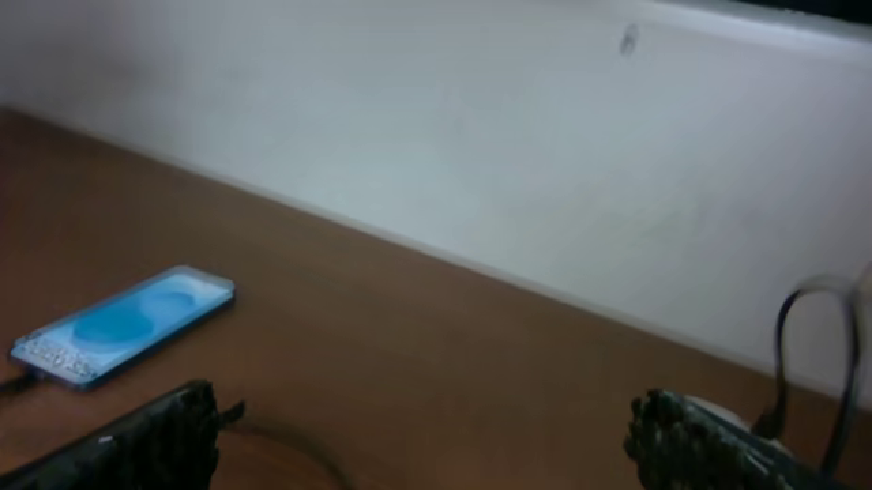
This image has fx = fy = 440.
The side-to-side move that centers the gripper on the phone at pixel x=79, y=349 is twenty-seven centimetres to the left.
